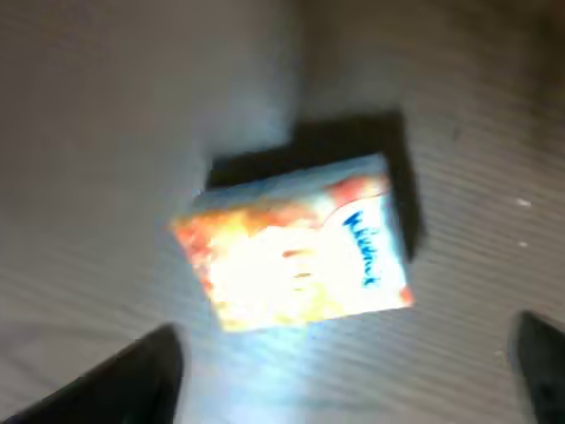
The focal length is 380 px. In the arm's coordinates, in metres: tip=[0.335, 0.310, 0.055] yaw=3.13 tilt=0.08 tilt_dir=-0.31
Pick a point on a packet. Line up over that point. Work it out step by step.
Packet: pixel (291, 240)
Where the gripper would land: (347, 269)
Gap right in the picture ≈ -0.019 m
Gap up in the picture ≈ 0.010 m
Picture right, in the arm's axes = (cos(yaw), sin(yaw)) = (cos(3.13), sin(3.13)) = (-1.000, 0.012)
Picture up, in the arm's axes = (-sin(yaw), cos(yaw)) = (-0.012, -1.000)
Move = gap right * picture right + gap up * picture up = -0.019 * (-1.000, 0.012) + 0.010 * (-0.012, -1.000) = (0.019, -0.010) m
New position = tip + move = (0.335, 0.310) + (0.019, -0.010) = (0.354, 0.300) m
Distance to move = sqrt(0.019^2 + (-0.010)^2) = 0.021 m
Lined up to begin with (within 0.02 m)? 0.021 >= 0.02, so no
